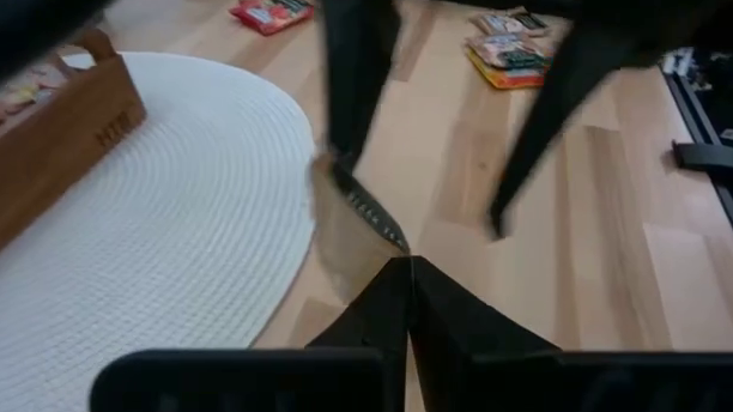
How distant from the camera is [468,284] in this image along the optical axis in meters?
0.21

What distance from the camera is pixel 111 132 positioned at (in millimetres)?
274

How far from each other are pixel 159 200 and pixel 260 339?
0.12m

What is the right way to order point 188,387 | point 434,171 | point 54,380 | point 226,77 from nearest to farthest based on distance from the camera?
point 188,387 < point 54,380 < point 434,171 < point 226,77

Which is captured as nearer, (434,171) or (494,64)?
(434,171)

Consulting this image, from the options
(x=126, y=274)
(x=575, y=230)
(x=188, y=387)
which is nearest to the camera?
(x=188, y=387)

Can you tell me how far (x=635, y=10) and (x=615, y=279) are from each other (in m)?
0.17

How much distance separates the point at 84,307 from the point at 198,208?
78 millimetres

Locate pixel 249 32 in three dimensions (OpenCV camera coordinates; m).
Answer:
(-0.123, -0.183, 0.411)

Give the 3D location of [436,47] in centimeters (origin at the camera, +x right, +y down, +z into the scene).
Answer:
(7.3, -16.5, 40.1)

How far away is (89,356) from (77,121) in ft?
0.49

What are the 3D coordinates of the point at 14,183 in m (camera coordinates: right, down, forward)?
(-0.195, -0.012, 0.217)

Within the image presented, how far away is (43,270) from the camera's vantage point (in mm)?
211

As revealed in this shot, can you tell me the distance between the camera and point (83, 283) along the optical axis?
20.6cm

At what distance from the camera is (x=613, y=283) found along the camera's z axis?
0.702 feet

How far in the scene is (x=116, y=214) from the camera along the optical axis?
23.8cm

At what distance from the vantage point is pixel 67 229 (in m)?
0.23

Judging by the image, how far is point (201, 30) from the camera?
0.41 metres

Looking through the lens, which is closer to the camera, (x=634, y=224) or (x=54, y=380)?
(x=54, y=380)

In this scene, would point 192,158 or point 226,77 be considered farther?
point 226,77

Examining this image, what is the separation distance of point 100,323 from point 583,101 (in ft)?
0.75

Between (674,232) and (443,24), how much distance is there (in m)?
0.32

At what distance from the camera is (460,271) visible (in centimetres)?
21.8
